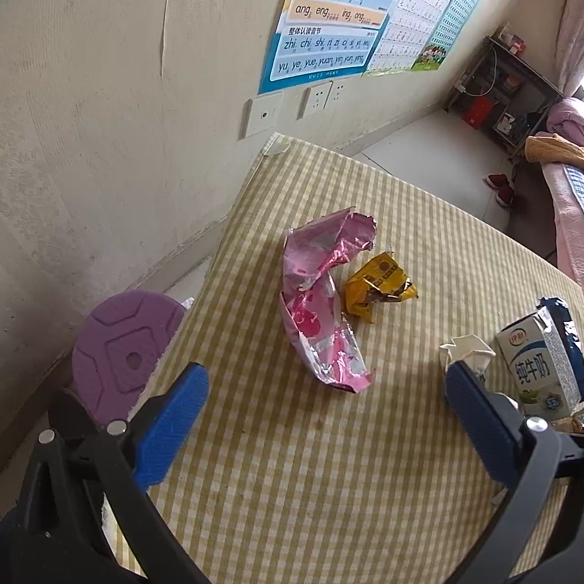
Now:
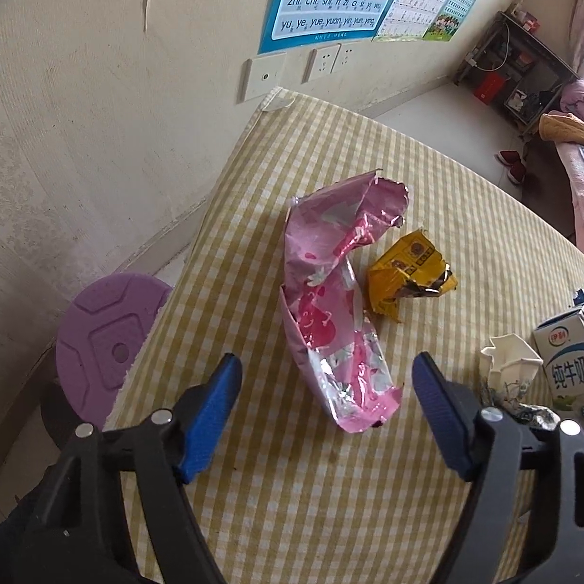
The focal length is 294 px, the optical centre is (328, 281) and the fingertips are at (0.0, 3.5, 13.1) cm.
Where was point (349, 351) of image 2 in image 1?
[330, 341]
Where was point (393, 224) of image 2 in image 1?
[364, 248]
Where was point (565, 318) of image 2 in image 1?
[523, 321]
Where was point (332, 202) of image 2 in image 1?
[318, 232]
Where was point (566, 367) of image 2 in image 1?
[527, 364]
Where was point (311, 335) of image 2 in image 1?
[302, 328]
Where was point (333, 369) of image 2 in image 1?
[318, 354]
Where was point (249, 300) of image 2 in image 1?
[256, 304]
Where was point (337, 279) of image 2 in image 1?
[321, 289]
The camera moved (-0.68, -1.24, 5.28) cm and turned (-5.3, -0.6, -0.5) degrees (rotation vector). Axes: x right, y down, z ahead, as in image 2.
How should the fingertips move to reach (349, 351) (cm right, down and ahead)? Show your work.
Match in image 1: (330, 341)
Lens distortion: small
With the camera's turn undone = (330, 341) rotated by (5.3, 0.6, 0.5) degrees = (333, 313)
Parallax in y = 313 − 351 = -38 px
Pixels from centre = 313 − 281 = 32 px
Depth = (focal length × move down − pixels from centre × move ahead) / parallax = (294 × (-1.24) − 32 × 5.28) / (-38) = (-364.56 − 168.96) / (-38) = -533.52 / (-38) = 14.0 cm
Right of the camera = (x − centre x) × depth / focal length = (349 − 328) × 14.0 / 294 = 1.0 cm
Down from the camera = (y − centre y) × depth / focal length = (351 − 281) × 14.0 / 294 = 3.3 cm
Offset = (right, down, depth) − fingertips = (1.0, 3.3, 14.0) − (0.0, 3.5, 13.1) = (1.0, -0.2, 0.9) cm
Between the fingers? maybe
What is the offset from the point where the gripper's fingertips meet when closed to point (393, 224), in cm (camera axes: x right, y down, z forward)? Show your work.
Match in image 1: (364, 248)
Lens distortion: small
With the camera's turn undone = (364, 248) rotated by (5.3, 0.6, 0.5) degrees = (368, 220)
Parallax in x = 368 − 393 = -25 px
Pixels from centre = 368 − 328 = 40 px
Depth = (focal length × move right − pixels from centre × move ahead) / parallax = (294 × (-0.68) − 40 × 5.28) / (-25) = (-199.92 − 211.2) / (-25) = -411.12 / (-25) = 16.4 cm
Right of the camera = (x − centre x) × depth / focal length = (393 − 328) × 16.4 / 294 = 3.6 cm
Down from the camera = (y − centre y) × depth / focal length = (224 − 281) × 16.4 / 294 = -3.2 cm
Offset = (right, down, depth) − fingertips = (3.6, -3.2, 16.4) − (0.0, 3.5, 13.1) = (3.6, -6.7, 3.3) cm
Between the fingers? no
